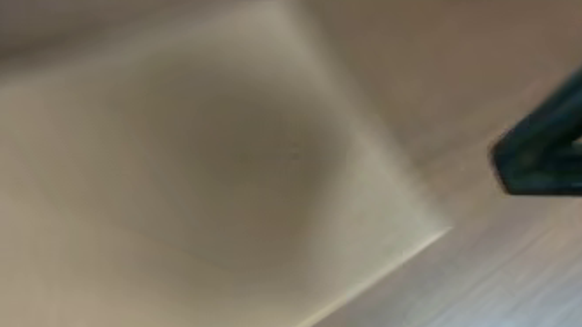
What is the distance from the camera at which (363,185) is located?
10.20 inches

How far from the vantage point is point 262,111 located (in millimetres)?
259

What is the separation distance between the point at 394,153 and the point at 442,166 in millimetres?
38

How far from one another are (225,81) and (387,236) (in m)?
0.099

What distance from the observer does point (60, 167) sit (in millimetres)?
212

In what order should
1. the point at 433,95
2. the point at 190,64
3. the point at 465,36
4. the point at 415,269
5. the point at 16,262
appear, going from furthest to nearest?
the point at 465,36, the point at 433,95, the point at 415,269, the point at 190,64, the point at 16,262

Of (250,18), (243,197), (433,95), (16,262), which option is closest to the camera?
(16,262)

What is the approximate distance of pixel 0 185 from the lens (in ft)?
0.656

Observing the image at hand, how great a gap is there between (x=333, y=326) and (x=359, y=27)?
9.48 inches

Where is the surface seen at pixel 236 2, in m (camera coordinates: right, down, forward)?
(-0.041, -0.118, 0.429)

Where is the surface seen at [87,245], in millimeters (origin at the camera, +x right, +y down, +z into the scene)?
(-75, 30, 201)

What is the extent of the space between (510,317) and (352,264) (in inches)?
7.69

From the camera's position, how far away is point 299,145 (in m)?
0.258

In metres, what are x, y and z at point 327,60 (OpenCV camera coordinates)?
(0.026, -0.075, 0.433)

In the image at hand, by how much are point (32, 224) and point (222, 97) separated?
0.325 ft

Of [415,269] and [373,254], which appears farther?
[415,269]

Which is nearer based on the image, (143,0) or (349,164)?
(349,164)

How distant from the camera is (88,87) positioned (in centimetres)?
23.4

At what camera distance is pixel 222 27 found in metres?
0.277

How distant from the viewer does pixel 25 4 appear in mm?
362

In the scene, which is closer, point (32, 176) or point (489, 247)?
point (32, 176)

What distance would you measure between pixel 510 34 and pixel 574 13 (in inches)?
3.70

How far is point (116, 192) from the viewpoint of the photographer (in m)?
0.215
